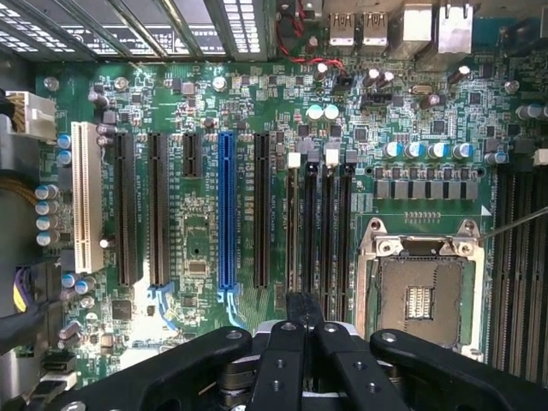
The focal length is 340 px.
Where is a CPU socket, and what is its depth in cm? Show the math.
Location: (419, 295)
Edges: (356, 287), (484, 290)
Span in pixels = √((484 − 356)² + (290 − 287)²) = 128 px
True span ≈ 7.7 cm
Distance = focal length × true span ÷ span in pixels = 340 × 7.7 ÷ 128 = 20.5 cm
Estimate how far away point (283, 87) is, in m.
0.195
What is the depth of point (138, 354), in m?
0.206
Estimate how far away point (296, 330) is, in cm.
11.3
